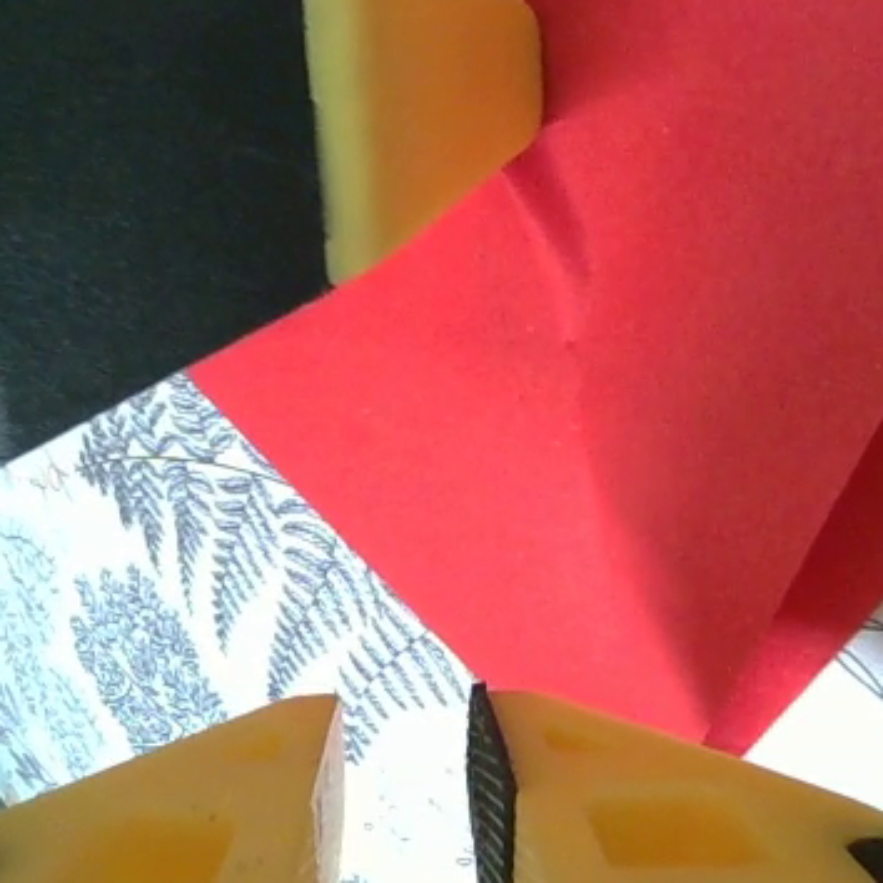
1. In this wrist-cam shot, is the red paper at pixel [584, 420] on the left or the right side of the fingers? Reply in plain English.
To line up with the red paper at pixel [584, 420], the gripper must shift right.
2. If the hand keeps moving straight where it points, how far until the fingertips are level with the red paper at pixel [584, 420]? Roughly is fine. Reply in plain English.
The gripper's remaining advance to be level with the red paper at pixel [584, 420] is 4 cm.
